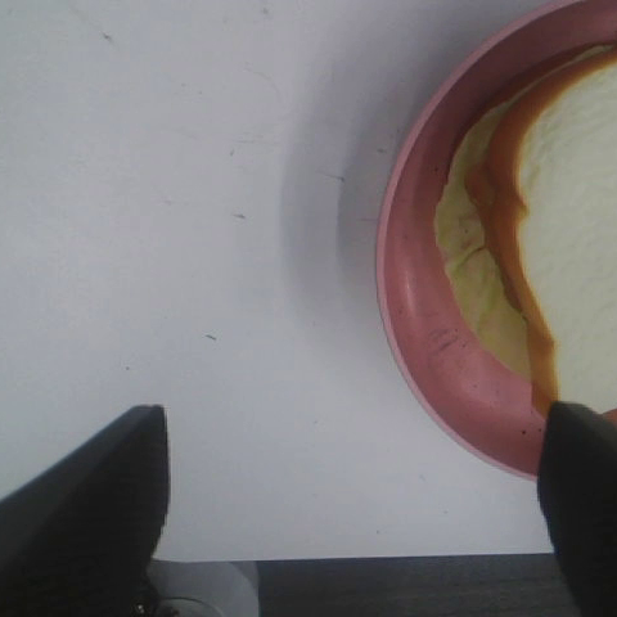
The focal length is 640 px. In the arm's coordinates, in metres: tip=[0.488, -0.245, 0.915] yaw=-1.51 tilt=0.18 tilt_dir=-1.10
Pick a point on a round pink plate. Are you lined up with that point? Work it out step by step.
Round pink plate: pixel (413, 334)
Where the gripper would land: (287, 249)
Gap right in the picture ≈ 0.054 m
Gap up in the picture ≈ -0.037 m
Picture right, in the arm's axes = (cos(yaw), sin(yaw)) = (cos(-1.51), sin(-1.51)) = (0.061, -0.998)
Picture up, in the arm's axes = (-sin(yaw), cos(yaw)) = (0.998, 0.061)
Move = gap right × picture right + gap up × picture up = 0.054 × (0.061, -0.998) + (-0.037) × (0.998, 0.061) = (-0.034, -0.056) m
Target = tip + move = (0.488, -0.245) + (-0.034, -0.056) = (0.454, -0.301) m
Distance to move = √((-0.034)² + (-0.056)²) = 0.066 m
Lined up (within 0.02 m)? 0.066 ≥ 0.02, so no
